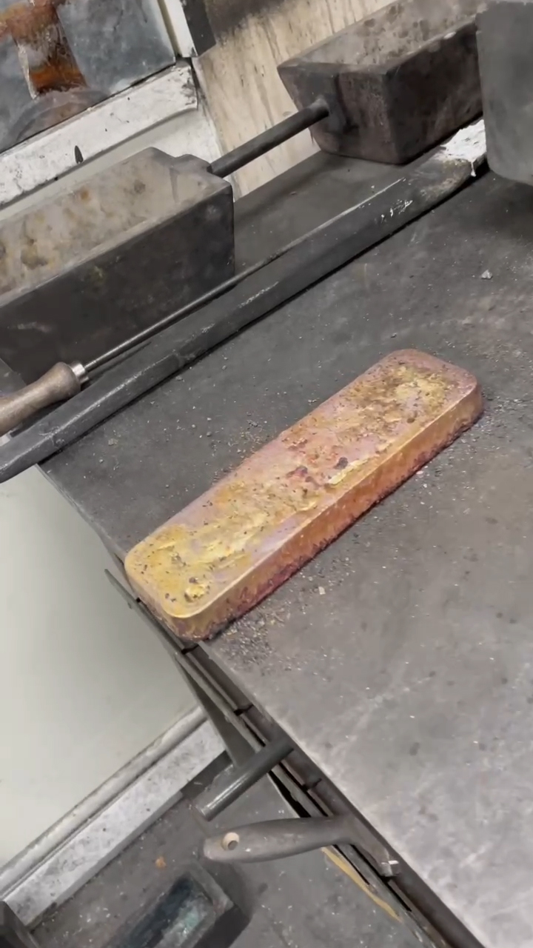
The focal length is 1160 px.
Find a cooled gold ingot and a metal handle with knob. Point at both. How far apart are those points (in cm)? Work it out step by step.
Cooled gold ingot: pixel (299, 493), depth ~ 75.6 cm
Metal handle with knob: pixel (299, 841), depth ~ 77.2 cm
Offset across the image ~ 23.2 cm
Depth offset = 77.2 - 75.6 = 1.6 cm
Total distance = sqrt(offset across the image**2 + depth offset**2) = sqrt(23.2**2 + 1.6**2) = 23.3 cm
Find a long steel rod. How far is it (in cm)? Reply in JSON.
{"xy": [270, 138], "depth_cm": 106.0}
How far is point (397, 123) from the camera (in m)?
1.05
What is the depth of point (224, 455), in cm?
84.1
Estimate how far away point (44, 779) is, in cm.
138.7
